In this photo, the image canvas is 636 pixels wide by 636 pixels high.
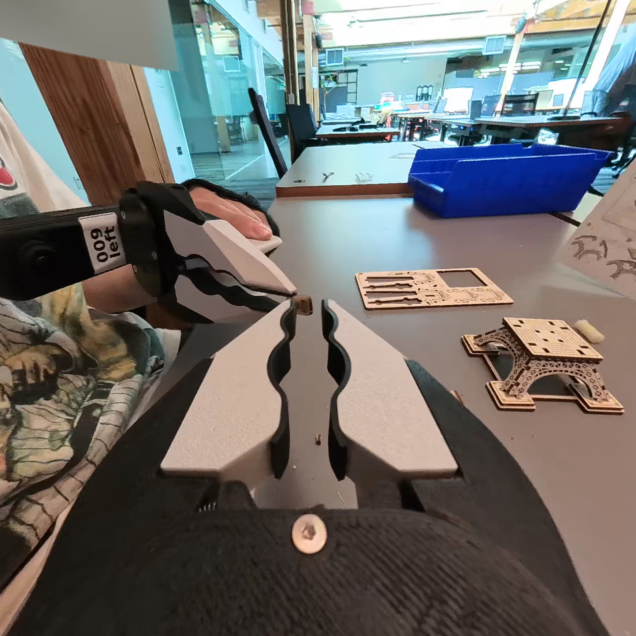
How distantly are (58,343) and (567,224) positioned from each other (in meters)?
0.754

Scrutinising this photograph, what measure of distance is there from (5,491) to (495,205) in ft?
2.458

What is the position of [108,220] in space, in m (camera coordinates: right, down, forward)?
(-0.152, -0.070, 0.211)

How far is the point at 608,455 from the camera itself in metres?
0.188

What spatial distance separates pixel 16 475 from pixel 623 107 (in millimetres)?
4773

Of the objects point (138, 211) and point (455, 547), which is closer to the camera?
point (455, 547)

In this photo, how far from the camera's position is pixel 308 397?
0.230m

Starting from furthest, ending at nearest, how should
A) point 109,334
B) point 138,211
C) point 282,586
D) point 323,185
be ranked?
1. point 323,185
2. point 109,334
3. point 138,211
4. point 282,586

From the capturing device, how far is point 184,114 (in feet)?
14.980

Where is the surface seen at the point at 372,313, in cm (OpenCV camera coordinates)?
(6.0, -0.4, 32.8)

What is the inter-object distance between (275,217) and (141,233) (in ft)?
1.564

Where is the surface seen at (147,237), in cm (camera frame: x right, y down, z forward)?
(-11.6, -5.4, 19.9)

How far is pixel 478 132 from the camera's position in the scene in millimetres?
3701

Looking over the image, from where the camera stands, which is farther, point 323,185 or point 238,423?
point 323,185

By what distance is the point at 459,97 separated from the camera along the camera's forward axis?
5.168 metres

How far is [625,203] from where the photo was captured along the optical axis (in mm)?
339

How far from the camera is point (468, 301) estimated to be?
33.9 centimetres

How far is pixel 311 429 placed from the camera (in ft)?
0.677

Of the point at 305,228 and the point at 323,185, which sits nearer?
the point at 305,228

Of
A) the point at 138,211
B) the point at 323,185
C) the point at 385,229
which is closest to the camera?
the point at 138,211

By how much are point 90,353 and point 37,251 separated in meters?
0.120

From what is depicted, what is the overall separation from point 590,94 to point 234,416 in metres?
5.024

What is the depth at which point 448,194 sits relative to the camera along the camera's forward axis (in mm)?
570
